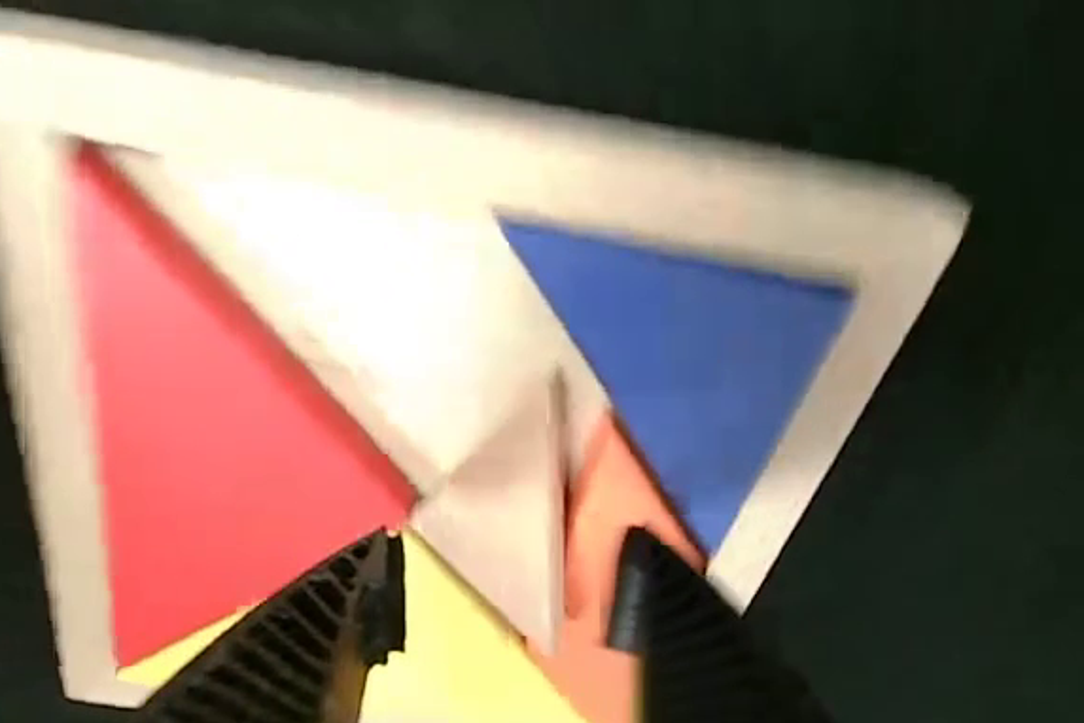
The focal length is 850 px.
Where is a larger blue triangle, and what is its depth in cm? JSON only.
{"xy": [685, 370], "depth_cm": 12.4}
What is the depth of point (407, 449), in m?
0.139
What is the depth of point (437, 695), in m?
0.171
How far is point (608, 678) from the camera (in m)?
0.163
